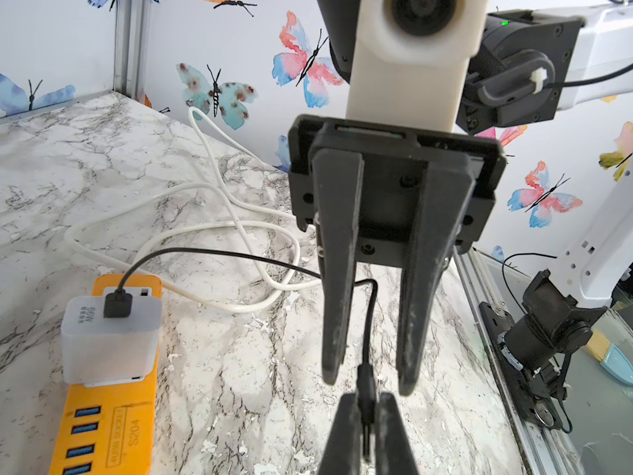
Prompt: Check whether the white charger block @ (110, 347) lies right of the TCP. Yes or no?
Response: no

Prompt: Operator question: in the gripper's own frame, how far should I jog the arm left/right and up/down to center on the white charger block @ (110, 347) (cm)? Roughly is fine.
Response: left: 16; down: 7

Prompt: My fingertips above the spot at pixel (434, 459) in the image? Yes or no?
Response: yes

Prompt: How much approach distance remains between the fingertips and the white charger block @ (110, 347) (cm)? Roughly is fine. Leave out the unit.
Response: 9

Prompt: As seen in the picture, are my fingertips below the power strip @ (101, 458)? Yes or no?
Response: no

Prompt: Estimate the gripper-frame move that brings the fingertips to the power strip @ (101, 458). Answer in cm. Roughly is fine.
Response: left: 16; down: 12; forward: 5

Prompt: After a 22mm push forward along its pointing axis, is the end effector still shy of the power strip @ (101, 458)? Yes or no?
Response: yes

